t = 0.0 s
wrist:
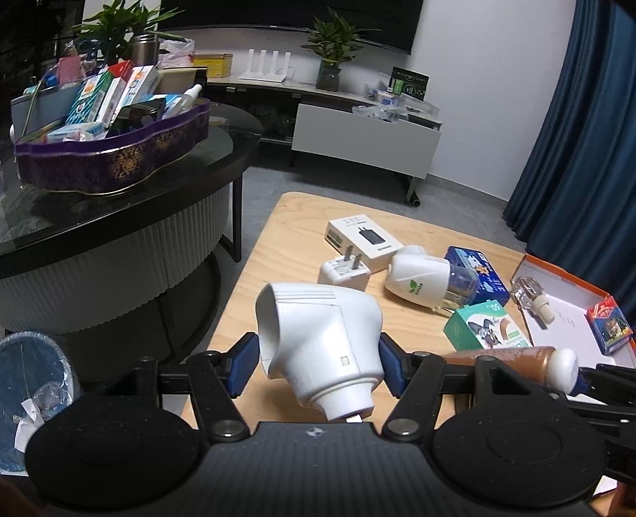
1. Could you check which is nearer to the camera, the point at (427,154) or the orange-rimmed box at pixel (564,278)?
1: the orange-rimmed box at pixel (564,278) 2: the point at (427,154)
1
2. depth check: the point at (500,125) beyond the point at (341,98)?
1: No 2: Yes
2
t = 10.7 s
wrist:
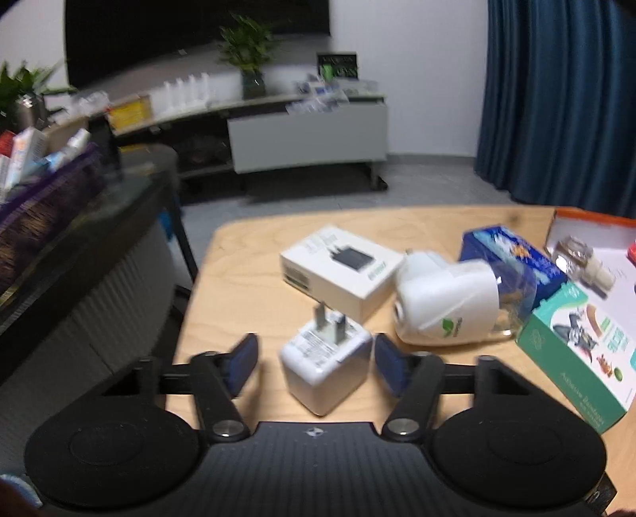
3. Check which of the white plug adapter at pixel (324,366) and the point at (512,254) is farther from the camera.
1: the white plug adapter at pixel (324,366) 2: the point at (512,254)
2
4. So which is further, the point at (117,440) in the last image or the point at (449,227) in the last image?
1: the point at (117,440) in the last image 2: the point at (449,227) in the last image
2
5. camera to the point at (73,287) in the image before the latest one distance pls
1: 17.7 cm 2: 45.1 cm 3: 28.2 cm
3
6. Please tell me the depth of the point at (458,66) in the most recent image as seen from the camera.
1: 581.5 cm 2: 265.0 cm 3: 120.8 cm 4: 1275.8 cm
3
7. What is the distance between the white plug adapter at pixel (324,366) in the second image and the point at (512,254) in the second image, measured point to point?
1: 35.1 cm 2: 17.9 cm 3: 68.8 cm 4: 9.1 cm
2
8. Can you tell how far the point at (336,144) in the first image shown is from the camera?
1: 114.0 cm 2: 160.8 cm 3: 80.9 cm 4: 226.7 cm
1
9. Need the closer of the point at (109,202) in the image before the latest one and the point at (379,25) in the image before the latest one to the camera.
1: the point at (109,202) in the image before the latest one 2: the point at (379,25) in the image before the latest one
1
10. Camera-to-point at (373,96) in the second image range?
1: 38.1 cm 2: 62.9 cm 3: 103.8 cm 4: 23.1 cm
3
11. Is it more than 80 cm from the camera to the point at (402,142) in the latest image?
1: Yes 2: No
1
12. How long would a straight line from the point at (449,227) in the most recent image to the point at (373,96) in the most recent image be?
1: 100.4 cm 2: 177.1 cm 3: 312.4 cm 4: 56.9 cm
1
